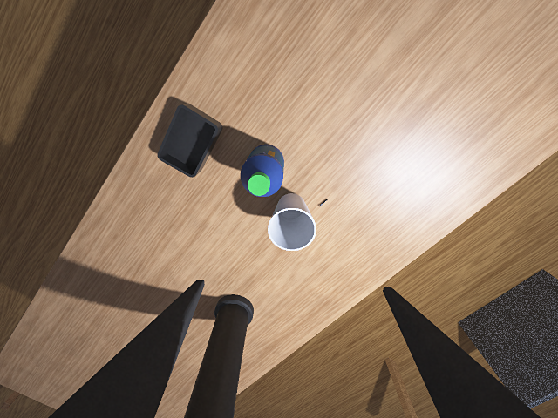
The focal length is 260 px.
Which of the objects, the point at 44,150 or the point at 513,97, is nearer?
the point at 513,97

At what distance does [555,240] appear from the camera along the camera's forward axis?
144.5 cm

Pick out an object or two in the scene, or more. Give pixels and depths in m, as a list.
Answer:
- cup (291, 224): 0.508 m
- tray (189, 140): 0.471 m
- bottle (263, 171): 0.371 m

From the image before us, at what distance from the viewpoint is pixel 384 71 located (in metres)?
0.420

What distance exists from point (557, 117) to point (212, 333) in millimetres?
729

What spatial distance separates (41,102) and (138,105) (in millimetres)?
464

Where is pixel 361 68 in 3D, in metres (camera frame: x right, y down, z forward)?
(0.131, -0.224, 0.420)

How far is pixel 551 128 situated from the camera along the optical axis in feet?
1.461

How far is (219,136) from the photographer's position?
0.469 meters

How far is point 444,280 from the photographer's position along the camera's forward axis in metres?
1.575

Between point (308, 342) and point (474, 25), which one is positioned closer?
point (474, 25)

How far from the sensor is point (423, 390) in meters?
1.975

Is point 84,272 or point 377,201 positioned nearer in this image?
point 377,201

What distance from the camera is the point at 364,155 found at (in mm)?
474

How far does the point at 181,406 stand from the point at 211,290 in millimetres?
460

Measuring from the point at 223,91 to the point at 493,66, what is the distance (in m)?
0.430

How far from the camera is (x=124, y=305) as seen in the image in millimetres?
636

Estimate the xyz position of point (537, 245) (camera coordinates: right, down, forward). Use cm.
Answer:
(143.1, 20.0, 146.0)
